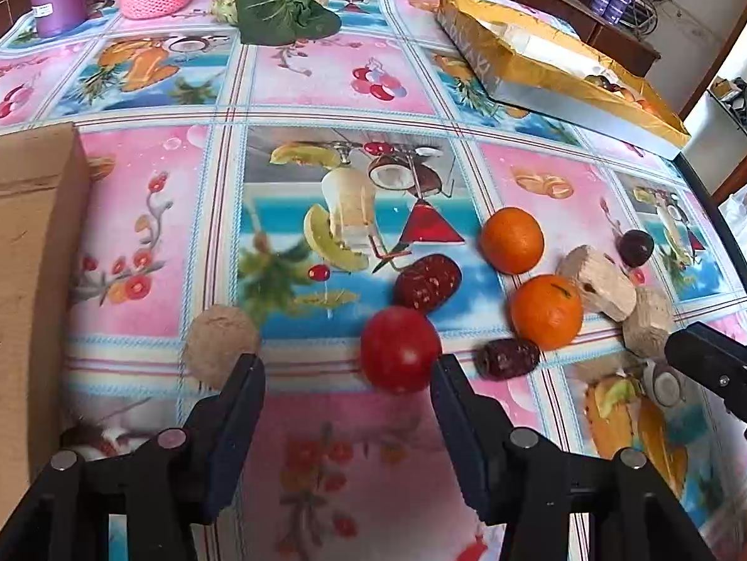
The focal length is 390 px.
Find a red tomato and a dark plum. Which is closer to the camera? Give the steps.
Red tomato: at (400, 349), depth ≈ 12.5 cm
Dark plum: at (636, 248), depth ≈ 19.9 cm
Comparison: 12.5 < 19.9
Answer: red tomato
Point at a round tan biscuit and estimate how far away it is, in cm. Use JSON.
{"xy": [223, 344], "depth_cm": 12.3}
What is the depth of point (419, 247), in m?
0.182
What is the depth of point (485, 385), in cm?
14.9
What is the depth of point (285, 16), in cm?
26.7
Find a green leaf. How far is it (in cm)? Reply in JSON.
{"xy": [274, 5], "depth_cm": 26.0}
